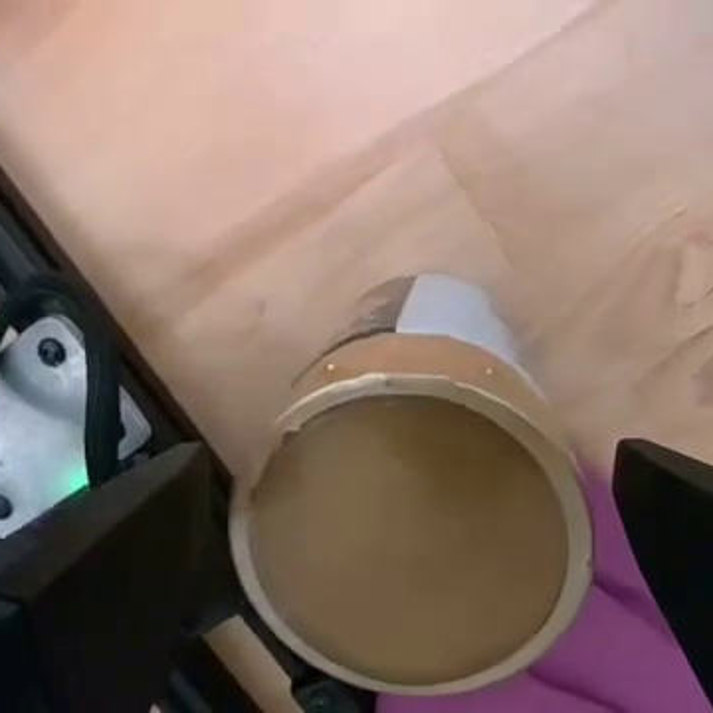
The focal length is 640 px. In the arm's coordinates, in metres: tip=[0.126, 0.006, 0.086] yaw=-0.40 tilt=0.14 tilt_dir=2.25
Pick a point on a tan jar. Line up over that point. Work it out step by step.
Tan jar: pixel (408, 506)
Where the gripper would land: (402, 474)
Offset right in the picture ≈ 0.001 m
Offset up in the picture ≈ -0.003 m
Picture right, in the arm's axes = (cos(yaw), sin(yaw)) = (cos(-0.40), sin(-0.40)) = (0.921, -0.389)
Picture up, in the arm's axes = (-sin(yaw), cos(yaw)) = (0.389, 0.921)
Move = offset right × picture right + offset up × picture up = 0.001 × (0.921, -0.389) + (-0.003) × (0.389, 0.921) = (0.000, -0.003) m
Goal = tip + move = (0.126, 0.006) + (0.000, -0.003) = (0.126, 0.003) m
Distance to move = √(0.000² + (-0.003)²) = 0.003 m
Lined up already (within 0.02 m)? 0.003 < 0.02, so yes
